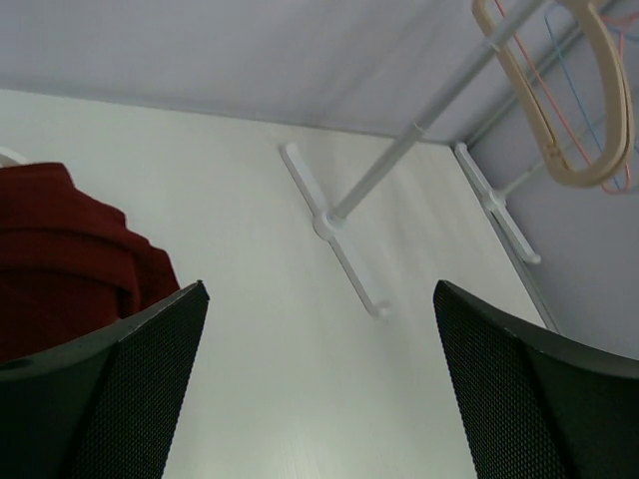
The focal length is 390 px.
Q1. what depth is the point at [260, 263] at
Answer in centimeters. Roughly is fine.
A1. Its depth is about 61 centimeters.

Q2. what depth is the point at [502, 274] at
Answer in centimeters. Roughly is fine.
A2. The depth is 85 centimeters.

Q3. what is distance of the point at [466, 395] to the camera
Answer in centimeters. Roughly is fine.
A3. Somewhere near 12 centimeters.

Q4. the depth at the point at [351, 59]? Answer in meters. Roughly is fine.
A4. Looks like 0.74 meters.

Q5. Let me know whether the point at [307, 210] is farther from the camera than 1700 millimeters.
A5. No.

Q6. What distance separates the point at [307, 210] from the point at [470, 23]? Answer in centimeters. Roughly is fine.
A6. It comes to 48 centimeters.

